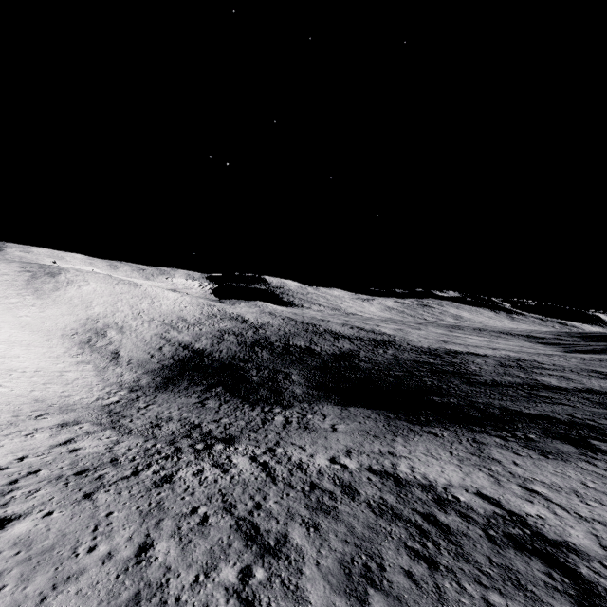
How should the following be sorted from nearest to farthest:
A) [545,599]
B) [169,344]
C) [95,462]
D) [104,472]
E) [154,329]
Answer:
[545,599] → [104,472] → [95,462] → [169,344] → [154,329]

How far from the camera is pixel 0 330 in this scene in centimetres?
4797

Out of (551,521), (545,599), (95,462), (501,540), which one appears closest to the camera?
(545,599)

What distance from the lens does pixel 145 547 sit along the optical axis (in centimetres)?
998

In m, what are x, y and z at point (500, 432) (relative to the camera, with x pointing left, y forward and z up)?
(-15.52, 23.94, -10.21)

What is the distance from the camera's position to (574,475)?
16.5 metres

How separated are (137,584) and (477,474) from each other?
16725mm

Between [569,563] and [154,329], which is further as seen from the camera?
[154,329]

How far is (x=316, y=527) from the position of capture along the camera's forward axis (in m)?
11.6

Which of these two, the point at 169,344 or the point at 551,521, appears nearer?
the point at 551,521

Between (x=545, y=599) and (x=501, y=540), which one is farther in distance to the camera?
(x=501, y=540)

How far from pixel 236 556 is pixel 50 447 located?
17709 millimetres

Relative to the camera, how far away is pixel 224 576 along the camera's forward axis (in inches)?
349

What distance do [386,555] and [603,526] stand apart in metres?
9.24

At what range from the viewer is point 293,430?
26.9m

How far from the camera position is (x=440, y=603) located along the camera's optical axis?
26.7ft

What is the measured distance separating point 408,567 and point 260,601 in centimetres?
468

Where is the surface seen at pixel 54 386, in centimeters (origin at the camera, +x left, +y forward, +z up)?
(3099, 3778, -1033)

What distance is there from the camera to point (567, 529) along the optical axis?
38.4 ft

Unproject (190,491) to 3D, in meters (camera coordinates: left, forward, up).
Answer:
(5.37, 14.38, -8.92)

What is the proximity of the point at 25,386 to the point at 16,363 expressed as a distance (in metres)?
7.96

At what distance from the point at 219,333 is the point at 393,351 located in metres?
42.1

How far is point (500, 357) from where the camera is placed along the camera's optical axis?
6094 centimetres
